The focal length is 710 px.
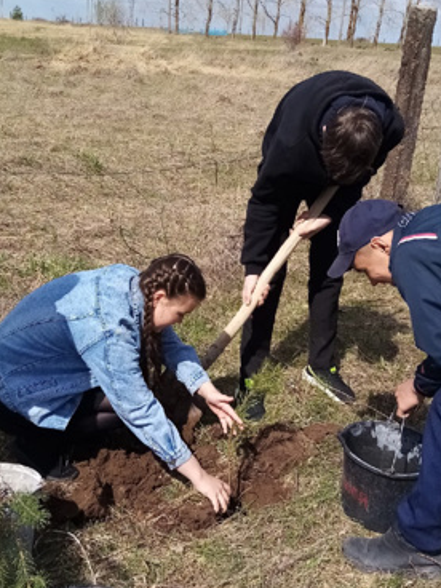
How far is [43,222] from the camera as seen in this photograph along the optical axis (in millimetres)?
7000

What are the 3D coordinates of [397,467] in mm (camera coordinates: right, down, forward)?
(807, 792, 3300)

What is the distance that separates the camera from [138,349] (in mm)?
2834

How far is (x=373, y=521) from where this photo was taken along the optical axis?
121 inches

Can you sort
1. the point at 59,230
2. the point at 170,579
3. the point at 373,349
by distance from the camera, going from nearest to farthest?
1. the point at 170,579
2. the point at 373,349
3. the point at 59,230

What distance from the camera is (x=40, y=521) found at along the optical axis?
2118 millimetres

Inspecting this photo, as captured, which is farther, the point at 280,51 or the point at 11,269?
the point at 280,51

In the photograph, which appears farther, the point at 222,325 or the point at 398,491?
the point at 222,325

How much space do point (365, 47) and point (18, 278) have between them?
4314 centimetres

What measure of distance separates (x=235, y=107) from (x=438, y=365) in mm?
14912

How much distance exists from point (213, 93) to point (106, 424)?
16837 millimetres

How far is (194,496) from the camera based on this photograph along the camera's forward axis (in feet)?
10.8

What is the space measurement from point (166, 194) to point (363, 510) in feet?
19.0

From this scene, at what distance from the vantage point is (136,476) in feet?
10.7

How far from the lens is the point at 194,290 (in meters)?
2.79

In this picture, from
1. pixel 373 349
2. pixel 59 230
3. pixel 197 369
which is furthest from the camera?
pixel 59 230

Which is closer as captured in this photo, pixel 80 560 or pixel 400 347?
pixel 80 560

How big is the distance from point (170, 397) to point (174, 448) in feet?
2.63

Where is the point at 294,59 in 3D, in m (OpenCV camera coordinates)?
(2.80, -8.85, 26.86)

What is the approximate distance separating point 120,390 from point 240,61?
25.9m

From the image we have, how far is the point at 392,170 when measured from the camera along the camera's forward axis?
610 centimetres

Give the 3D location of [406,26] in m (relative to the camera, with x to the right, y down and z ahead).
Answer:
(1.51, -2.17, 5.77)

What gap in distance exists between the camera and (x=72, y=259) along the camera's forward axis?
5969 mm
